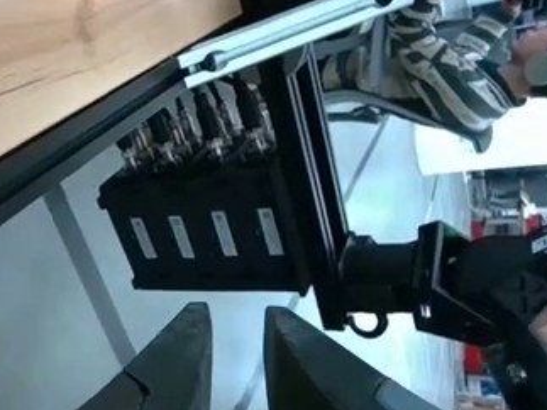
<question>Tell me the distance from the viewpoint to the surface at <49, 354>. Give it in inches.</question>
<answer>about 49.7 inches</answer>
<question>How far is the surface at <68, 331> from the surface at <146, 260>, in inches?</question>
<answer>about 37.1 inches</answer>
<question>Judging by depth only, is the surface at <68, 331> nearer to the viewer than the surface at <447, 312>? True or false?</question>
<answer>false</answer>
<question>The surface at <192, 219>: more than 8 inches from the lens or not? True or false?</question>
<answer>true</answer>
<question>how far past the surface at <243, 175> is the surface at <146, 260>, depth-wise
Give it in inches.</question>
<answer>about 2.8 inches</answer>
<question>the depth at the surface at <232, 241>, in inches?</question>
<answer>about 18.7 inches</answer>
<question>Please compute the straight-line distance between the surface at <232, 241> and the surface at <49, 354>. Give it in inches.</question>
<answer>about 39.2 inches</answer>
